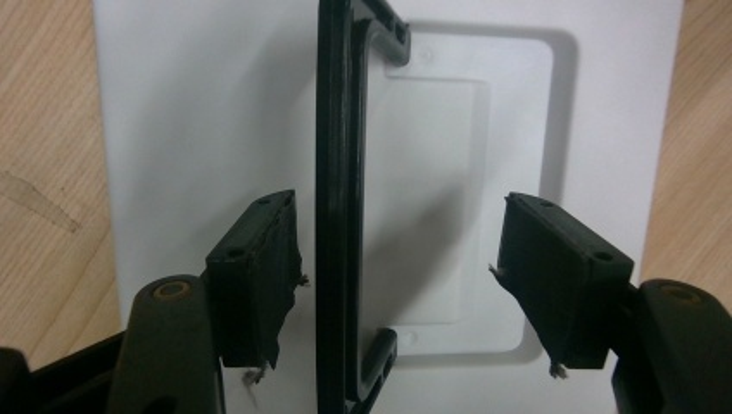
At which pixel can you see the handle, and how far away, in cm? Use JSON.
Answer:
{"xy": [335, 214], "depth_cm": 7.4}

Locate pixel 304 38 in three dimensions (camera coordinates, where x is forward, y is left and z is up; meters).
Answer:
(0.118, 0.019, 0.053)

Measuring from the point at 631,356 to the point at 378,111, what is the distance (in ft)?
0.30

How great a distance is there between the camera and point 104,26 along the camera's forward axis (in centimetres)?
11.3

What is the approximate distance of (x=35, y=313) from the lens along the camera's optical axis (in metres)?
0.14

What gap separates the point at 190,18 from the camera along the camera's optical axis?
0.376 ft

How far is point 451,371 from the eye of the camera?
135 mm

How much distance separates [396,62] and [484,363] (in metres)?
0.11

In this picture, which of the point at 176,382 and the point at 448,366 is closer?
the point at 176,382

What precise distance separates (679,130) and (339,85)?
0.16m

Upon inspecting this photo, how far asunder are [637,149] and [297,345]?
138mm

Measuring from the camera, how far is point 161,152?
0.12 meters

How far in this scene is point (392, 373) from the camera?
13.4 cm

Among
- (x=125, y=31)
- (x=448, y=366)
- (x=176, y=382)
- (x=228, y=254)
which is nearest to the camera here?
(x=176, y=382)

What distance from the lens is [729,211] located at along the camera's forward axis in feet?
0.51

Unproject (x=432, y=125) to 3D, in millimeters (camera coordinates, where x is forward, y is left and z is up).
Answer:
(125, -22, 28)

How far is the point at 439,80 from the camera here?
0.12 meters

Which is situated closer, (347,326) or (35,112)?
(347,326)
